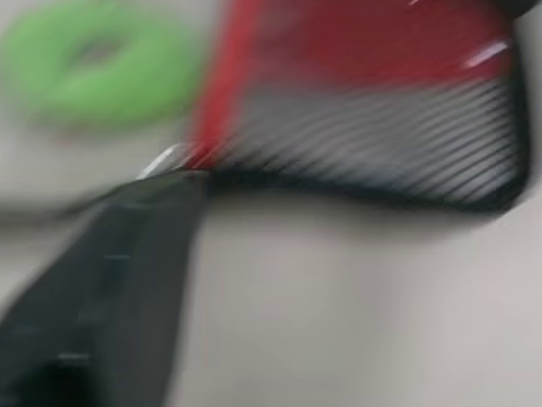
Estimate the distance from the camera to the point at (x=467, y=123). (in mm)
201 millimetres
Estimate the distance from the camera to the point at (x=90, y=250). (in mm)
74 millimetres
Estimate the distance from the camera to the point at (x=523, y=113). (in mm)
204 millimetres
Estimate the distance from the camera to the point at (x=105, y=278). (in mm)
70 millimetres
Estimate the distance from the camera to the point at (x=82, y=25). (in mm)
207 millimetres
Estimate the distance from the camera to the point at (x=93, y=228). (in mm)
79 millimetres
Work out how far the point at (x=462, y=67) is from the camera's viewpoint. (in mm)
215 millimetres
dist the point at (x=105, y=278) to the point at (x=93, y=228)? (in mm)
11 millimetres
